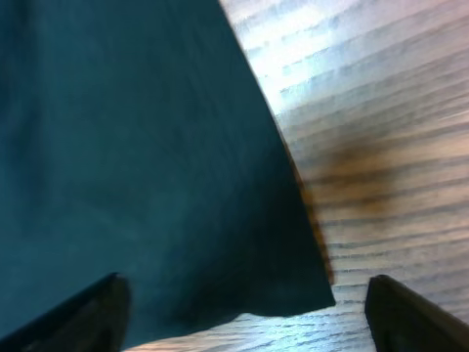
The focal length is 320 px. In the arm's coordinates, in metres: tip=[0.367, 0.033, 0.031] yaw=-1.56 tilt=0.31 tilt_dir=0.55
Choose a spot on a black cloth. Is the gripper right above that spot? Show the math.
Black cloth: pixel (114, 167)
Spot straight below the gripper: (262, 243)
Error right in the picture ≈ -0.066 m
Error up in the picture ≈ 0.030 m
Picture right, in the arm's axes = (cos(yaw), sin(yaw)) = (cos(-1.56), sin(-1.56)) = (0.011, -1.000)
Picture up, in the arm's axes = (-sin(yaw), cos(yaw)) = (1.000, 0.011)
Move = error right · picture right + error up · picture up = -0.066 · (0.011, -1.000) + 0.030 · (1.000, 0.011) = (0.029, 0.066) m
Goal = tip + move = (0.367, 0.033) + (0.029, 0.066) = (0.396, 0.099) m
Distance to move = √(0.029² + 0.066²) = 0.072 m
Lined up (within 0.02 m)? 0.072 ≥ 0.02, so no
